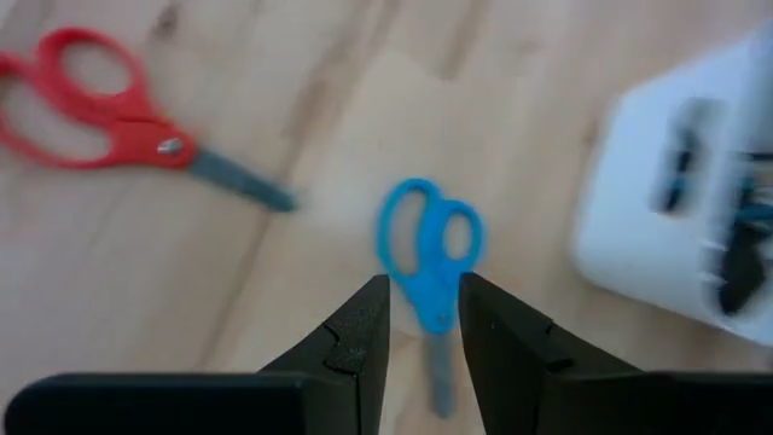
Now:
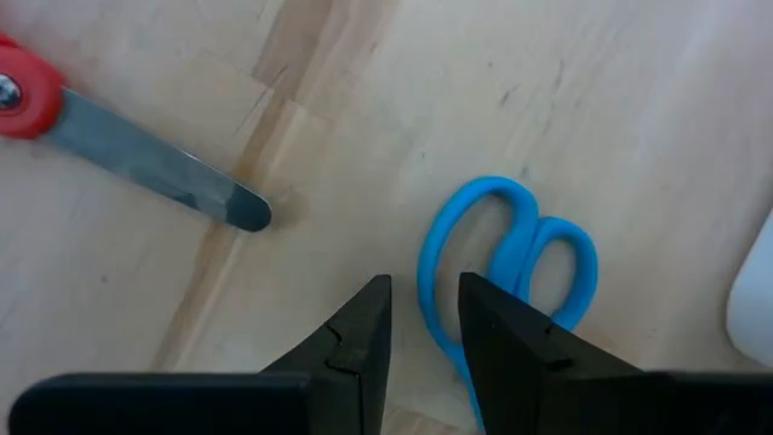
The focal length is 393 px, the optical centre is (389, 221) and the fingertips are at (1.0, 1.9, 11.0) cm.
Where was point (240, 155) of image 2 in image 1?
[278, 171]
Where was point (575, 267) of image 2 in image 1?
[471, 230]
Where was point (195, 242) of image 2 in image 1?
[253, 220]
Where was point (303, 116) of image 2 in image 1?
[310, 150]
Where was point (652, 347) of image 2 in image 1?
[532, 282]
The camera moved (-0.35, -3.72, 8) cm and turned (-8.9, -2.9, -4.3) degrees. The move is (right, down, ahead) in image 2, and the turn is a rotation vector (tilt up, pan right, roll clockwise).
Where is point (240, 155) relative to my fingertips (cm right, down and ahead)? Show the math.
Same point in image 1: (278, 171)
Lens distortion: small
With the camera's turn undone = (278, 171) rotated by (8.9, 2.9, 4.3) degrees = (302, 101)
Shift in x = 302 - 240 = 62 px
Pixels from centre = 302 - 389 = -87 px
Depth = (focal length * move right - pixels from centre * move ahead) / shift = (393 * (-0.35) - (-87) * 8) / 62 = (-137.55 - (-696)) / 62 = 558.45 / 62 = 9.0 cm
Right of the camera = (x - centre x) * depth / focal length = (240 - 389) * 9.0 / 393 = -3.4 cm
Down from the camera = (y - centre y) * depth / focal length = (155 - 221) * 9.0 / 393 = -1.5 cm
From the fingertips = (right, down, depth) - fingertips = (-3.4, -1.5, 9.0) - (1.0, 1.9, 11.0) = (-4.4, -3.4, -2.0) cm
Between the fingers? no
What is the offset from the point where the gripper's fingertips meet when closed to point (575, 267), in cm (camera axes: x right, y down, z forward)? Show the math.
Same point in image 1: (471, 230)
Lens distortion: small
With the camera's turn undone = (471, 230) rotated by (8.9, 2.9, 4.3) degrees = (494, 175)
Shift in y = 175 - 267 = -92 px
Pixels from centre = 175 - 221 = -46 px
Depth = (focal length * move down - pixels from centre * move ahead) / shift = (393 * (-3.72) - (-46) * 8) / (-92) = (-1461.96 - (-368)) / (-92) = -1093.96 / (-92) = 11.9 cm
Right of the camera = (x - centre x) * depth / focal length = (575 - 389) * 11.9 / 393 = 5.6 cm
Down from the camera = (y - centre y) * depth / focal length = (267 - 221) * 11.9 / 393 = 1.4 cm
From the fingertips = (right, down, depth) - fingertips = (5.6, 1.4, 11.9) - (1.0, 1.9, 11.0) = (4.6, -0.5, 0.9) cm
Between the fingers? maybe
